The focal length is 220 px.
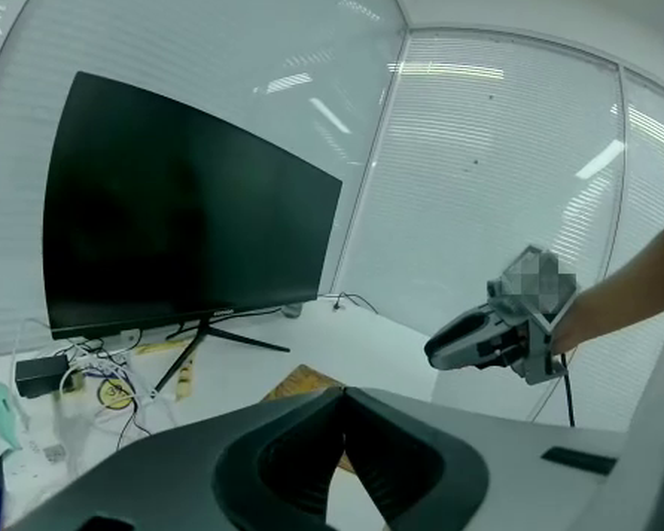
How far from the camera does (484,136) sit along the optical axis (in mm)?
802

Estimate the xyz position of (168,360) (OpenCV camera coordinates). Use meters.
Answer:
(-0.331, 0.187, 0.378)

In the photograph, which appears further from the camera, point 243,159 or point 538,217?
point 538,217

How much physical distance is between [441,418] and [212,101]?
0.651 metres

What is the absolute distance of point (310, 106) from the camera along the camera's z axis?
67.2 cm

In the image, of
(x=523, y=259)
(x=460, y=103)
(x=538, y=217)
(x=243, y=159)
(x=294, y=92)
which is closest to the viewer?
(x=523, y=259)

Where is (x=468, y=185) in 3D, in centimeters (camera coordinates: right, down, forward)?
(58.6, -35.8, 85.5)

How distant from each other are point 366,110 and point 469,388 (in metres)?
1.371

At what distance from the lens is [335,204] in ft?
2.096

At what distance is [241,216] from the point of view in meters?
0.417

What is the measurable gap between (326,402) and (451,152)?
1.126 metres

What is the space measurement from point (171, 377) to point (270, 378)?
19.4 cm

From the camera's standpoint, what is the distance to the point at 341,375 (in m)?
0.508

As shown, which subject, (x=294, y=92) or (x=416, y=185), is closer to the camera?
(x=294, y=92)

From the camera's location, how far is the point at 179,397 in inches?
12.04

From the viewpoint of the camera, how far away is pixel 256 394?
0.377 m

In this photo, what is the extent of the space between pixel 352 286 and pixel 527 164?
3.288 ft

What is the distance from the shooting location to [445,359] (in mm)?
231

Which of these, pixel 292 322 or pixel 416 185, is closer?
pixel 292 322

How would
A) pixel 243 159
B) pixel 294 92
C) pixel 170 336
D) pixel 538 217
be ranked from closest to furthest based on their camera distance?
pixel 243 159 < pixel 170 336 < pixel 294 92 < pixel 538 217

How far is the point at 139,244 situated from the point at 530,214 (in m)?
1.194

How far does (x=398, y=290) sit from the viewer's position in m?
1.028

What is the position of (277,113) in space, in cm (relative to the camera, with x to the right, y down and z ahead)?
(-16.2, -44.6, 58.8)
